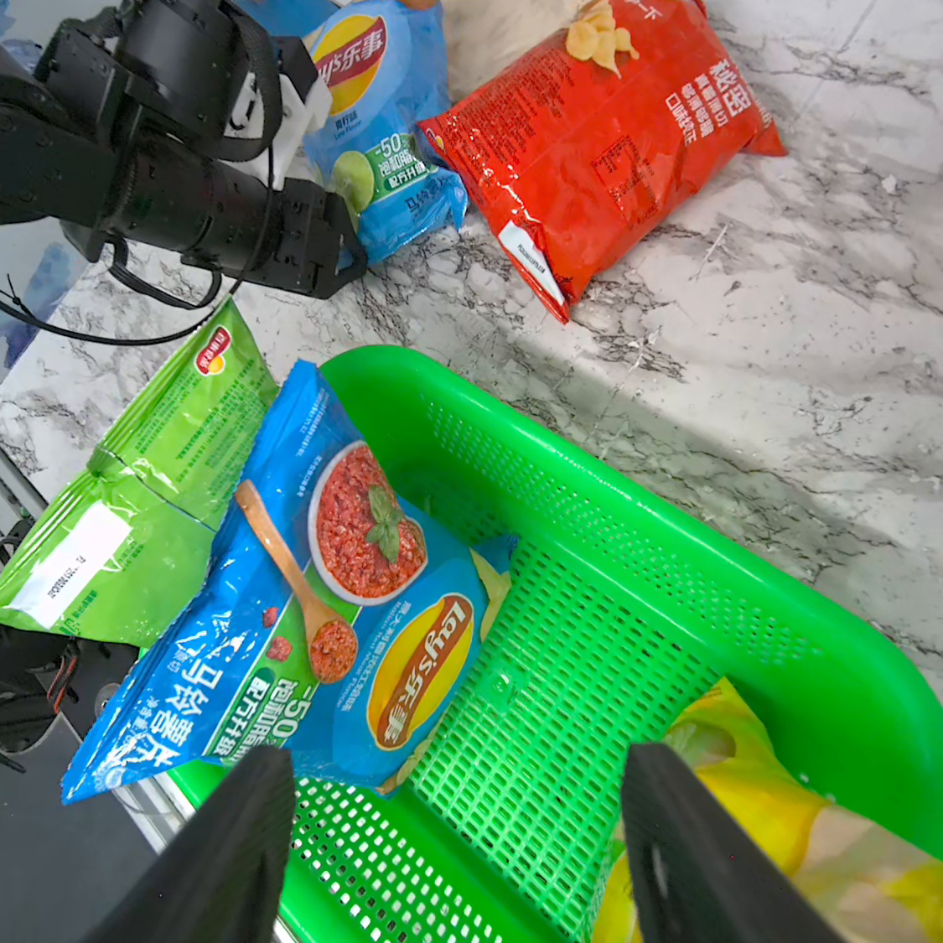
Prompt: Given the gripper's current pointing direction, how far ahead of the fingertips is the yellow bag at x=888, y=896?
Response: 3.0 cm from the fingertips.

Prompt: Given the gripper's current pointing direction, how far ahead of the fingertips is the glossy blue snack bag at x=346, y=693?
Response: 11.6 cm from the fingertips.

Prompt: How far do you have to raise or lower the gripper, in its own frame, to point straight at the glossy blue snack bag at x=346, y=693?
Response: Move 10.8 cm down.

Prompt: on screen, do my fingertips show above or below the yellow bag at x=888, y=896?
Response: In the camera image, the fingertips are above the yellow bag at x=888, y=896.

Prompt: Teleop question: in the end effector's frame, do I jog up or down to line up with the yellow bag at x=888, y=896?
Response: It's down.

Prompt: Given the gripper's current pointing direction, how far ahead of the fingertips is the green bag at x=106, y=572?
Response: 13.8 cm from the fingertips.

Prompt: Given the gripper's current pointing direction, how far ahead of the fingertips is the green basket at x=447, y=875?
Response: 13.7 cm from the fingertips.

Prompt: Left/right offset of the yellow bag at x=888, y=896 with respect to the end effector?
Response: My estimate is 12.5 cm to the right.

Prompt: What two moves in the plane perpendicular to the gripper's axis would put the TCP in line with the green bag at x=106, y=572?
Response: Move 15.1 cm to the left and 6.4 cm down.

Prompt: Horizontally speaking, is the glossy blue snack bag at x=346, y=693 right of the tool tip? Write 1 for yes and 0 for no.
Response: 0

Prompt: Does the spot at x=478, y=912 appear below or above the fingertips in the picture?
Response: In the picture, the spot at x=478, y=912 is below the fingertips.

